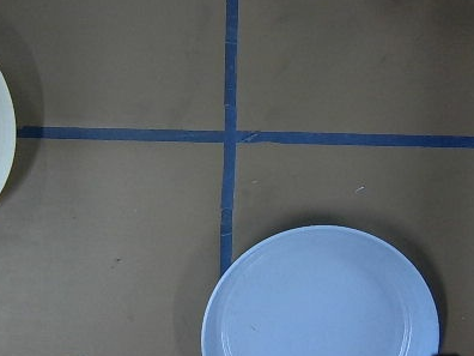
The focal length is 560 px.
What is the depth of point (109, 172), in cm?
47.2
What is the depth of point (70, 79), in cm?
46.1
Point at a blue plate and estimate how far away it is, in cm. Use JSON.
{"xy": [321, 325], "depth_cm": 48.8}
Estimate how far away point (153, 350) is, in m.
0.496
